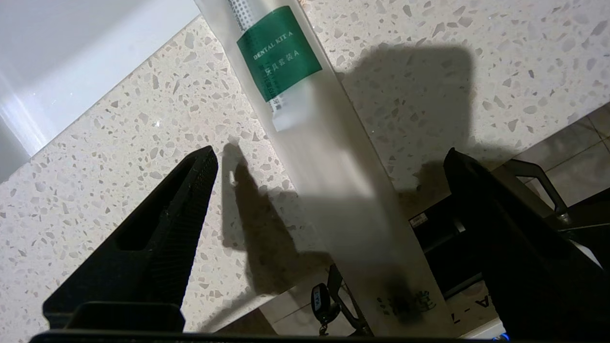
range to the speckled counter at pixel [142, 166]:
16.1 cm
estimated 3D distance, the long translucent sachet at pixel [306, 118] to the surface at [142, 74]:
8.3 cm
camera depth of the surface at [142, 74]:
14.9 cm
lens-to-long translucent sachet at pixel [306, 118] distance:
13.0 cm
